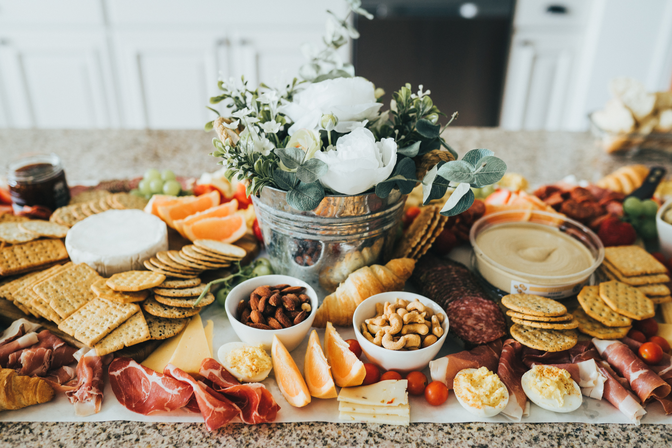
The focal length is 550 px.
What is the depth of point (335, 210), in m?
0.507
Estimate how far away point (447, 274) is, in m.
0.586
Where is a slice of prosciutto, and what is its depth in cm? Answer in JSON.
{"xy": [146, 387], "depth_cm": 47.9}
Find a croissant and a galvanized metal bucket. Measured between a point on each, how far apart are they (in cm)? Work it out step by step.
Croissant: at (362, 290), depth ≈ 54.0 cm
Galvanized metal bucket: at (327, 235), depth ≈ 52.8 cm
Difference across the image ≈ 6.4 cm
Depth difference = 54.0 − 52.8 = 1.2 cm
Straight-line distance = √(difference across the image² + depth difference²) = √(6.4² + 1.2²) = 6.5 cm
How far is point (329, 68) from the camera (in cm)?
59.3
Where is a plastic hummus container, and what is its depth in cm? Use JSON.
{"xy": [535, 252], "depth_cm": 60.1}
